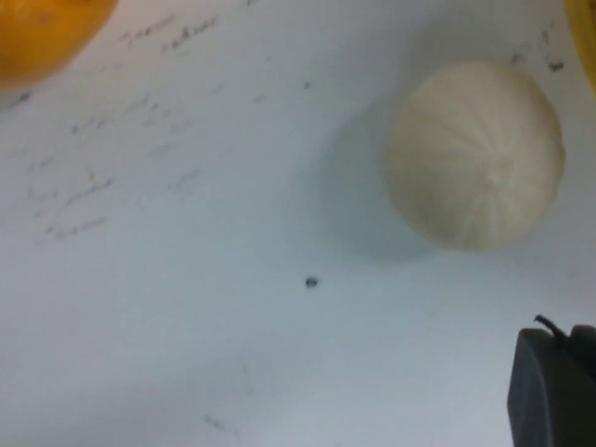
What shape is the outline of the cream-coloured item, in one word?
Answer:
Round
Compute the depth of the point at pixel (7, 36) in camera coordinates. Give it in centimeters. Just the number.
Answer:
13.2
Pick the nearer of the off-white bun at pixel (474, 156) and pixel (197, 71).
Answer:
off-white bun at pixel (474, 156)
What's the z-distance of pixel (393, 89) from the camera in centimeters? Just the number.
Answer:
17.8
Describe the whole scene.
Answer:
The camera looks down on a whitish surface marked with dark specks and streaks. A cream-coloured item with folds meeting at a point, like a steamed bun, rests toward the upper right. A glossy orange object is cut off at the top left, a yellow edge shows at the top right, and a dark gripper part enters at the bottom right.
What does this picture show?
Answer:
A pale, pleated bun-like item sits on a white surface with dark marks, with orange and yellow objects partly visible at the top corners and a dark gripper part at the lower right.
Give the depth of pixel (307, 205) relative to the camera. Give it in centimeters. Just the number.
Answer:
18.8
